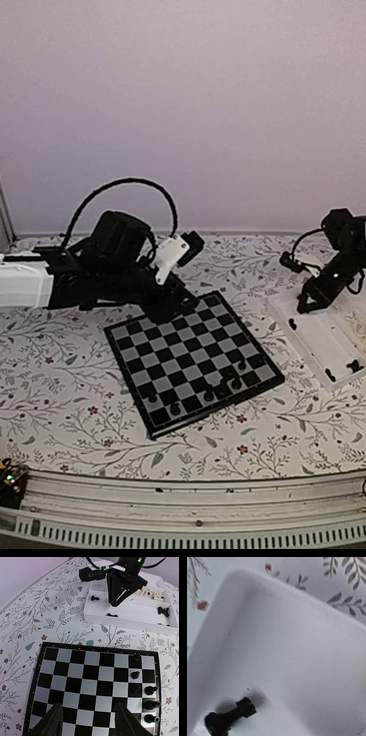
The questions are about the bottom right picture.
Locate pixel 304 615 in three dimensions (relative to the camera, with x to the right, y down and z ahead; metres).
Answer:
(0.015, -0.017, 0.122)

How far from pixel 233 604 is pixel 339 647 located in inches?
2.40

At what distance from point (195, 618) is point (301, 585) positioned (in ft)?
0.215

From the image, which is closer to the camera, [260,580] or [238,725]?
[260,580]

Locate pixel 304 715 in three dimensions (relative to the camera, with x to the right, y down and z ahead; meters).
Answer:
(0.017, 0.039, 0.126)

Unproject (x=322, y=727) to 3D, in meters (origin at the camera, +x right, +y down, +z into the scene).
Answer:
(0.027, 0.047, 0.125)

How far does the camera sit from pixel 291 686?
4.94 inches

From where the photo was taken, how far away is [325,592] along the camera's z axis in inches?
4.80

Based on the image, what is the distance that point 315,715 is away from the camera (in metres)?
0.125

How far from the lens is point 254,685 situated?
128mm

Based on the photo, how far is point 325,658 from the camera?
0.401 ft

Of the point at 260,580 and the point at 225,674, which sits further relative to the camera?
the point at 225,674

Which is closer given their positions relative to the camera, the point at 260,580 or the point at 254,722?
the point at 260,580

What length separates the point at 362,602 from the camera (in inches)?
4.73

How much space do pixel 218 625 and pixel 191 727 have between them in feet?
0.238

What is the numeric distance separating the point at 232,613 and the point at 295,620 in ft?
0.112

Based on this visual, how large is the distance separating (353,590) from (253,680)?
76 mm

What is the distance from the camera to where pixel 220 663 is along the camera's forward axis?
0.425ft

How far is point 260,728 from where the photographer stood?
129mm

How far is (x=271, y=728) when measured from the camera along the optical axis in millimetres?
128

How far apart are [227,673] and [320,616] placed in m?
0.062
